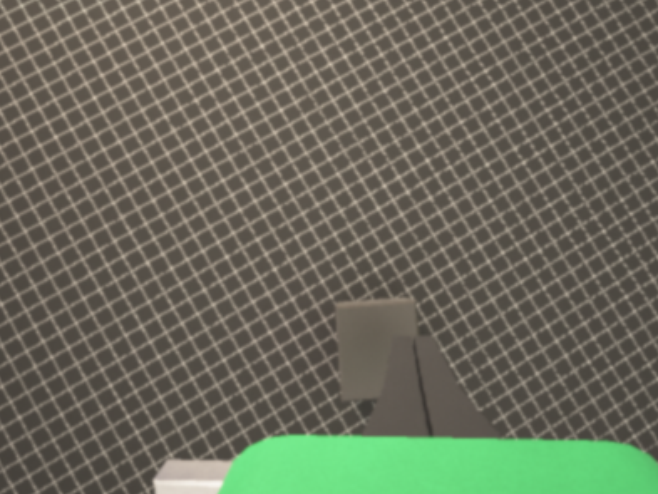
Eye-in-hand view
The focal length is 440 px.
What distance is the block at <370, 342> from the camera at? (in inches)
Approx. 9.2 inches
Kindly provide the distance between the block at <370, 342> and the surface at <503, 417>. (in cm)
Approx. 12.7 centimeters
